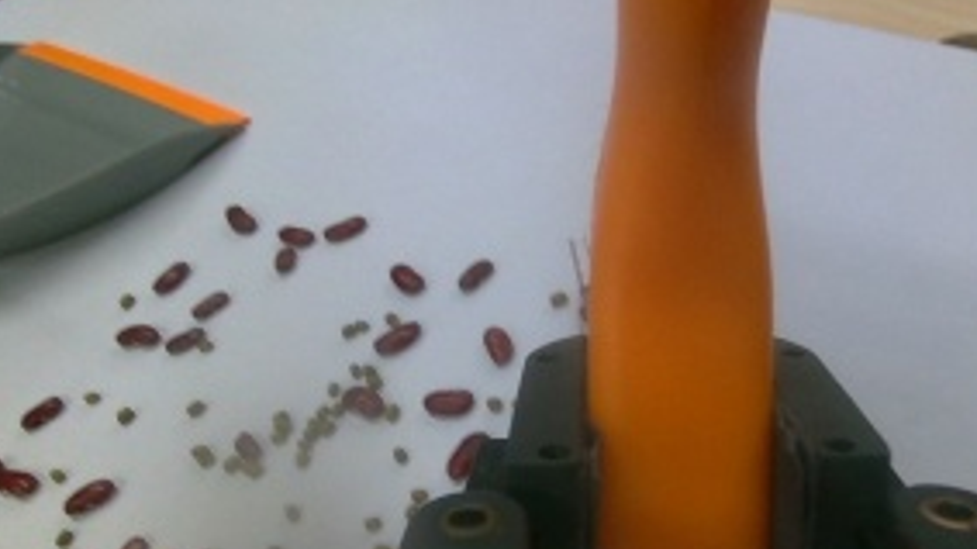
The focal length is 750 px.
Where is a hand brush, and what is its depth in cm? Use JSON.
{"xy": [681, 198], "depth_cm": 8.2}
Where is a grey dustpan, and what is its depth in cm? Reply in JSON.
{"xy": [1, 146], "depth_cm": 36.7}
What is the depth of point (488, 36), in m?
0.362
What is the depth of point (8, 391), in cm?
27.9
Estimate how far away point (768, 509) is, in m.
0.086
